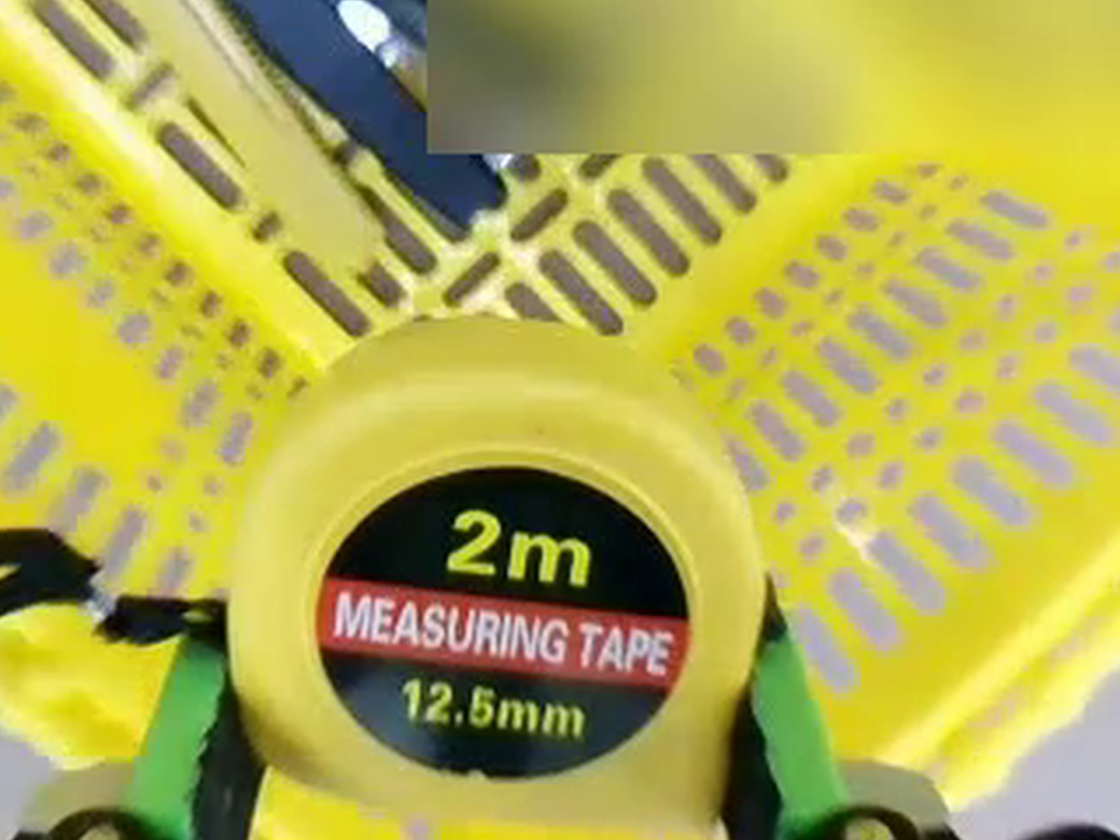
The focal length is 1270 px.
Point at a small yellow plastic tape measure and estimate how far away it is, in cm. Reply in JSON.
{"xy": [495, 586], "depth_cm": 11.9}
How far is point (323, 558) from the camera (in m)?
0.12
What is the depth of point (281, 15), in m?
0.34
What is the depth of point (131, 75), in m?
0.36
